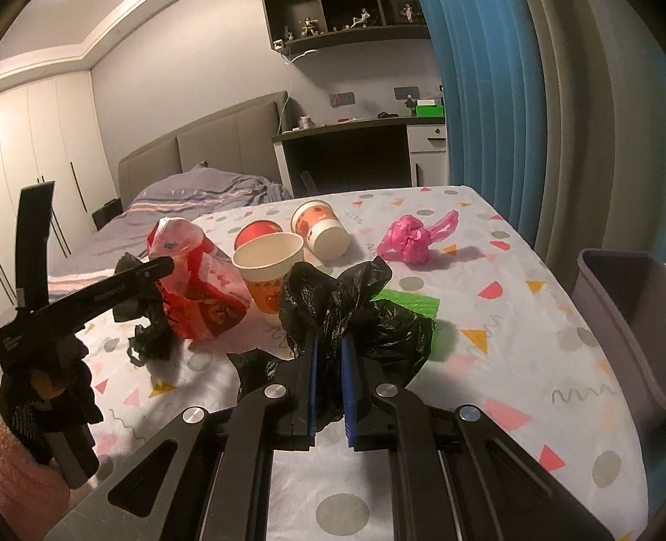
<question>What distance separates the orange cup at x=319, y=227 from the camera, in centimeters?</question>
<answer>35.4</answer>
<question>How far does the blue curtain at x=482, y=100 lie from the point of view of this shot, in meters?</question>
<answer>0.637</answer>
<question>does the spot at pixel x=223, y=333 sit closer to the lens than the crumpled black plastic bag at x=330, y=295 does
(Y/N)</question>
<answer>N</answer>
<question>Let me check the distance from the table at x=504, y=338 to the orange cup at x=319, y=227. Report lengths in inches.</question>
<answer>10.2</answer>
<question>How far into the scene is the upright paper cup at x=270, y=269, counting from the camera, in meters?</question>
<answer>0.227</answer>
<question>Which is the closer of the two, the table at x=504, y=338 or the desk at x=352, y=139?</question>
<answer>table</answer>
